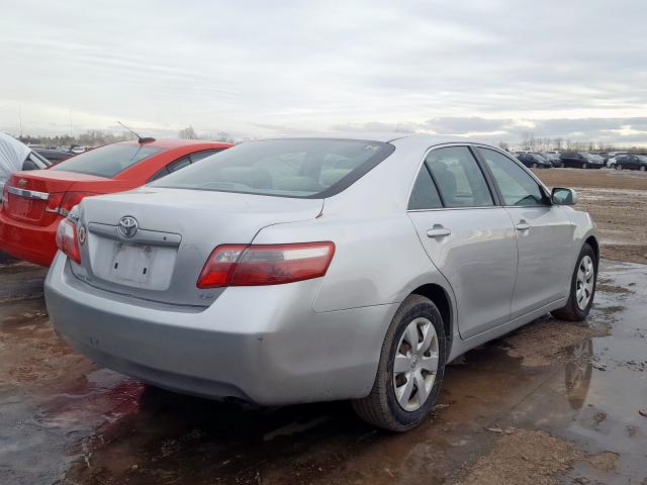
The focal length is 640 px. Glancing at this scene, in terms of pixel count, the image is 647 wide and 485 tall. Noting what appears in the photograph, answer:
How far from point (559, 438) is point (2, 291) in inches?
206

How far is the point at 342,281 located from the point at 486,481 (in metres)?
1.11

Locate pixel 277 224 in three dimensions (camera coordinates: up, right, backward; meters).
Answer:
(0.08, -0.20, -2.73)

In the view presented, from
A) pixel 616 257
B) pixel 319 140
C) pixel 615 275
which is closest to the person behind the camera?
pixel 319 140

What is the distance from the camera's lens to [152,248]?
9.32ft

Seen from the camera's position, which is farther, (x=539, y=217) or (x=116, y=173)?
(x=116, y=173)

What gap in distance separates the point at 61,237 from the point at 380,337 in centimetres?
178

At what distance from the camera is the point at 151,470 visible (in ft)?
9.55

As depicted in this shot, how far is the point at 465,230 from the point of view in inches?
145

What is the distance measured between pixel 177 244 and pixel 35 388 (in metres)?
1.79

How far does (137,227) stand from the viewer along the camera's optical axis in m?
2.86

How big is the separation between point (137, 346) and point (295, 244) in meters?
0.81

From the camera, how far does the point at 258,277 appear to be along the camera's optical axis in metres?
2.61

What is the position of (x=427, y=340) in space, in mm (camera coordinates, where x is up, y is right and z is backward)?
(-512, 543, -3365)

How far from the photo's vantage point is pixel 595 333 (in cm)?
525

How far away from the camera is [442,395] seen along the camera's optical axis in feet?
12.7

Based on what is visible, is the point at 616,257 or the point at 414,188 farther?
the point at 616,257

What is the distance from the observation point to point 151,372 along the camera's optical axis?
281 centimetres

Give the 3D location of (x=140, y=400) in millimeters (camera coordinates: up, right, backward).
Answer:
(-918, -1064, -3723)

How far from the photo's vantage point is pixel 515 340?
506cm

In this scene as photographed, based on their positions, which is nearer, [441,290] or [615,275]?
[441,290]

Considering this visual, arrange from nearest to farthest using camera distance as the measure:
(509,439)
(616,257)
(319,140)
(509,439) < (319,140) < (616,257)

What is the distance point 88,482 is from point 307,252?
1.39 metres
